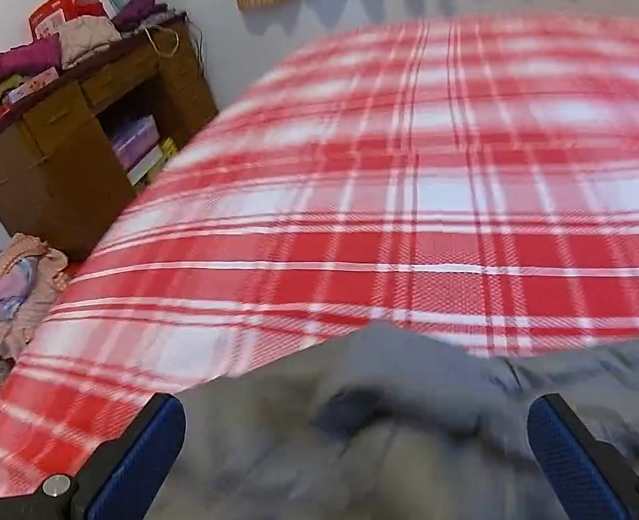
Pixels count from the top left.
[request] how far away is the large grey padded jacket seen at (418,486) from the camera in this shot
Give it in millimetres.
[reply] The camera is 151 millimetres from the large grey padded jacket seen at (418,486).
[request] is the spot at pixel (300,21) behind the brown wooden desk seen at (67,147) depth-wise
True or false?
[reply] True
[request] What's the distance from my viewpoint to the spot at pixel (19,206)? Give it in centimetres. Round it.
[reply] That's 127 centimetres.
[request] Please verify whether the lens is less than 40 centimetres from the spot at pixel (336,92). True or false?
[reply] False
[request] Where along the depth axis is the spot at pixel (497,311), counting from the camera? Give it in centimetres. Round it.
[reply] The camera is 22 centimetres from the spot at pixel (497,311).
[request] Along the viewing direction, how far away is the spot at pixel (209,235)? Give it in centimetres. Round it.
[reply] That's 36 centimetres.
